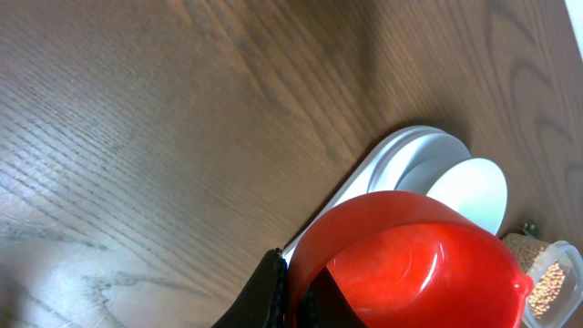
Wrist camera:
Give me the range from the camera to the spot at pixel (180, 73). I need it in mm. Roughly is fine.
227
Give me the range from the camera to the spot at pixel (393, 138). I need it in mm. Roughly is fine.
301
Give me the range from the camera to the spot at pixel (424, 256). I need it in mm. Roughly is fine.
105
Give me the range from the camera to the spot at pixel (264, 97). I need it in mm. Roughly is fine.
258
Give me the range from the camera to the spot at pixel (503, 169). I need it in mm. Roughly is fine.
414
